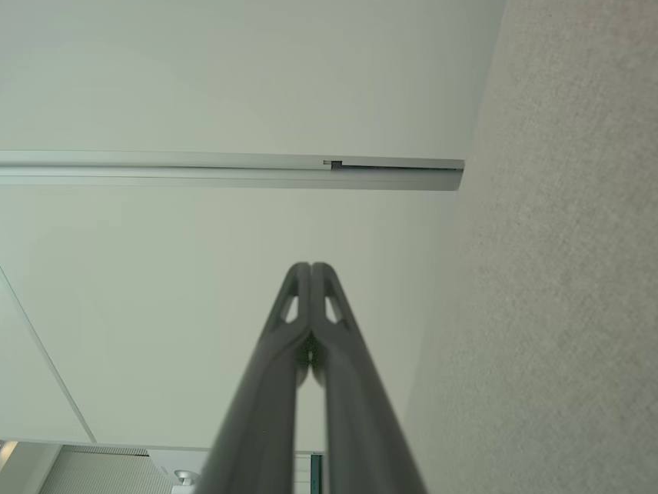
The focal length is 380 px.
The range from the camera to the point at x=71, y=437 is 1.226 m.
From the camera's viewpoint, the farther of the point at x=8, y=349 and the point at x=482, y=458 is the point at x=8, y=349.
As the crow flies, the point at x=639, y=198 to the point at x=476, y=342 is 0.198 m.
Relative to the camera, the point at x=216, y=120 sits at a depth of 0.665 m.
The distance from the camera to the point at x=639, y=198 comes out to 0.163 m.
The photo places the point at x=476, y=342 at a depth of 0.331 m.
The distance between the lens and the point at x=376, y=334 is 0.972 m.
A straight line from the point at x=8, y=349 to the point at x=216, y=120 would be 0.925 m long.
